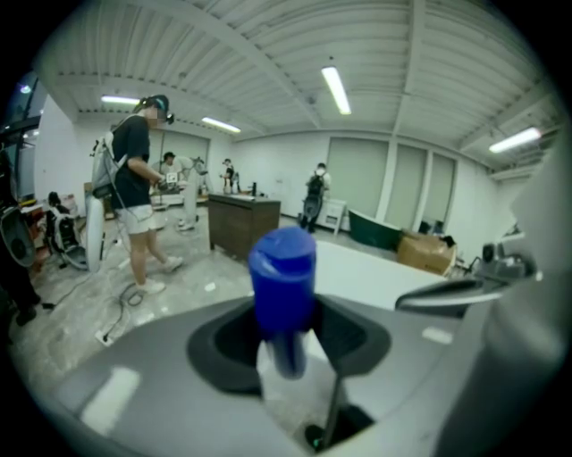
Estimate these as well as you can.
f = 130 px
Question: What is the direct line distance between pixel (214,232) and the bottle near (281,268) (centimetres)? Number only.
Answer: 171.5

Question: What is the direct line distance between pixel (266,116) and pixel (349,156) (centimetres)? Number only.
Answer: 256.8

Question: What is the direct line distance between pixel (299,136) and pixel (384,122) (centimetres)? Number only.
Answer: 237.5

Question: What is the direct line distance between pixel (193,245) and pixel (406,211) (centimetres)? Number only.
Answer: 448.6

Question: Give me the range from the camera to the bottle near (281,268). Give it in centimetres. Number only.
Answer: 7.1

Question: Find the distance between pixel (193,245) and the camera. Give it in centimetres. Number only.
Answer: 170.6

